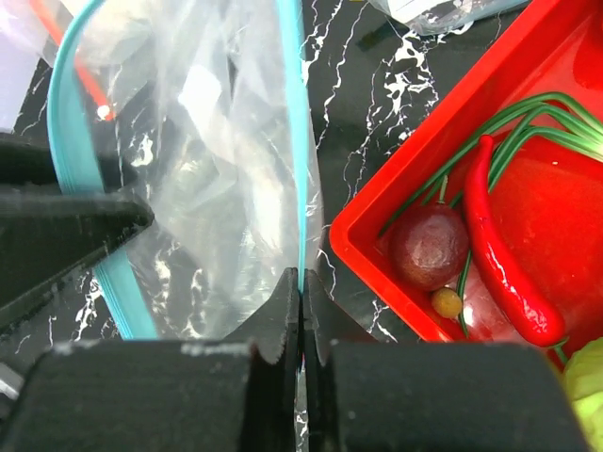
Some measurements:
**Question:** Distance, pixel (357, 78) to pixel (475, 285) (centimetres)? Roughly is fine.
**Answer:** 22

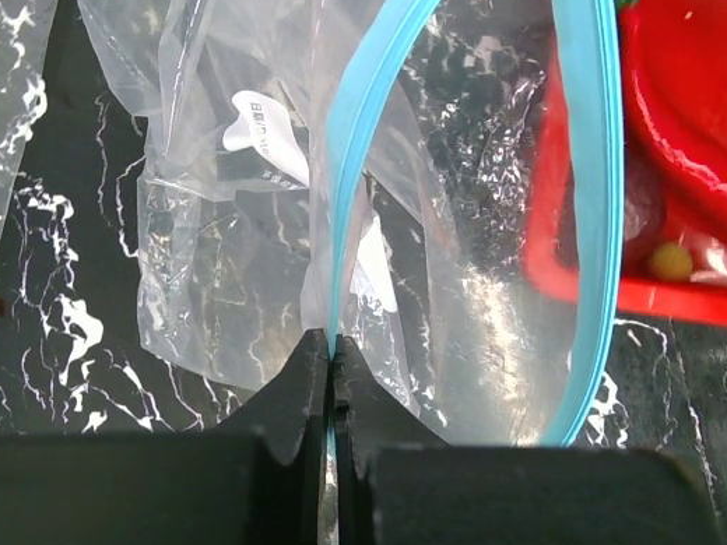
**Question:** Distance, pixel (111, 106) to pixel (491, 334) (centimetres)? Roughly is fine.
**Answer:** 28

